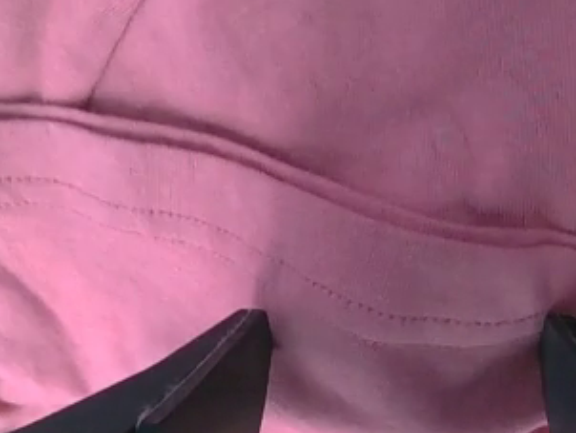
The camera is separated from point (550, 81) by 120 mm.
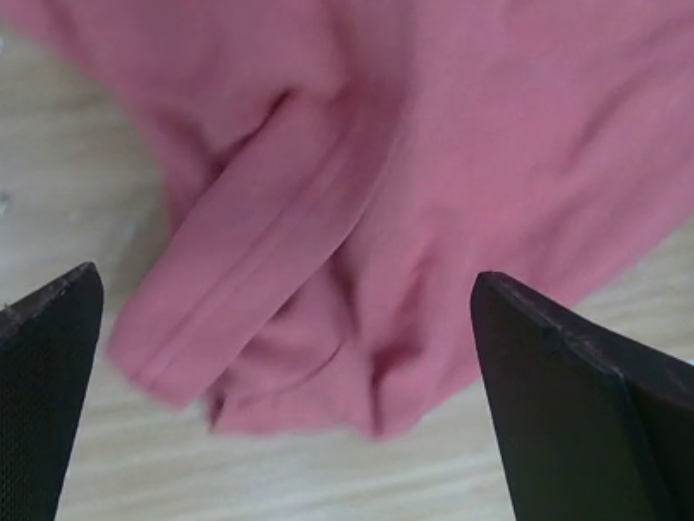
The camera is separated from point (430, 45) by 202 mm.
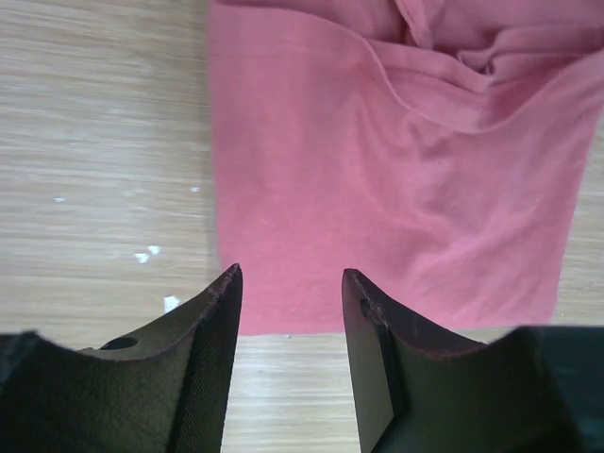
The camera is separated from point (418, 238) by 243 mm.
